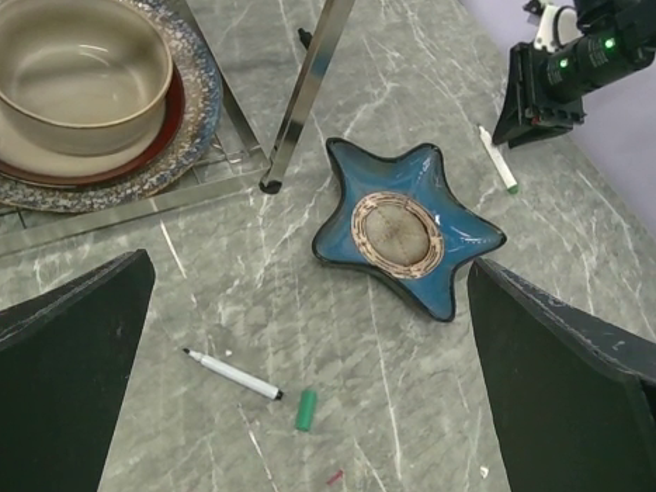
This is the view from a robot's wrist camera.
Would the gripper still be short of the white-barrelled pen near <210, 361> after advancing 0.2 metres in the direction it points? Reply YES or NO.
NO.

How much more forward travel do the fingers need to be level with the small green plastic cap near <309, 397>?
3.3 inches.

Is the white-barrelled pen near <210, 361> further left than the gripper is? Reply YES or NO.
YES.

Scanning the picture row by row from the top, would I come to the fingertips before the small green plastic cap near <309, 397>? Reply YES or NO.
YES.

